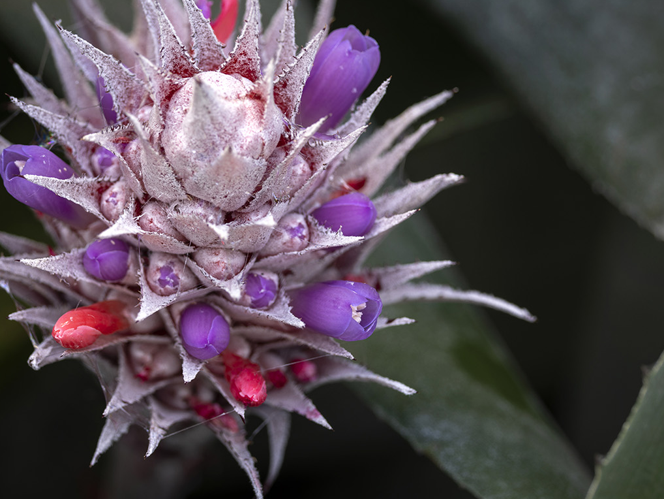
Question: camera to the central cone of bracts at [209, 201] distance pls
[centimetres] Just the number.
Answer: 11.1

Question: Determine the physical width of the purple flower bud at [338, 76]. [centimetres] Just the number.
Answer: 0.7

